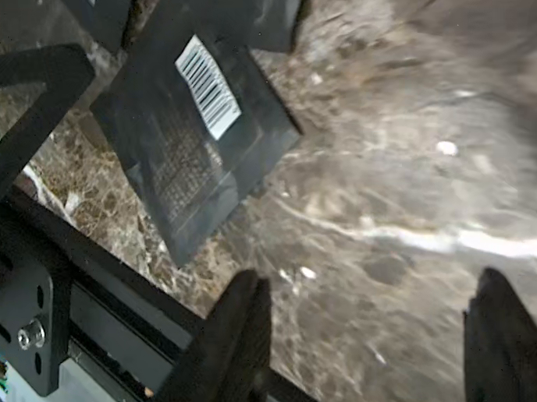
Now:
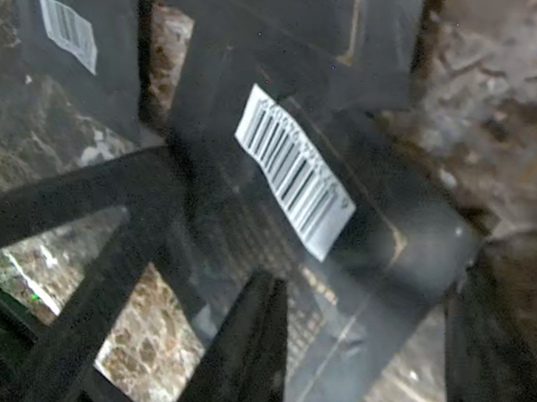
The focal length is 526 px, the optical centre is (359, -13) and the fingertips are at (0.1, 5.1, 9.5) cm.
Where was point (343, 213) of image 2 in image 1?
[233, 115]
